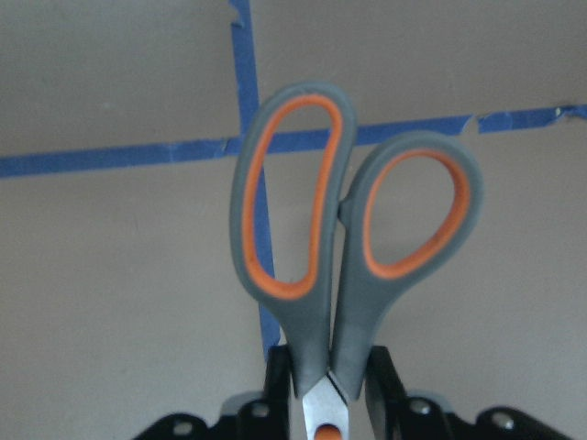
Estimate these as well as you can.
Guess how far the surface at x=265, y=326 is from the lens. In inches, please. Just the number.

9.0

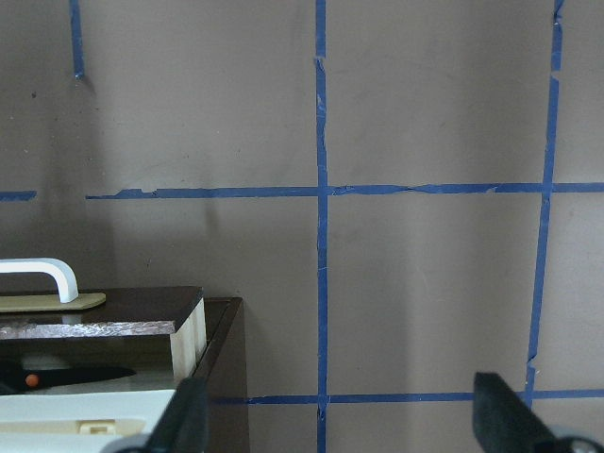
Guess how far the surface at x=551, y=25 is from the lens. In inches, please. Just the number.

17.2

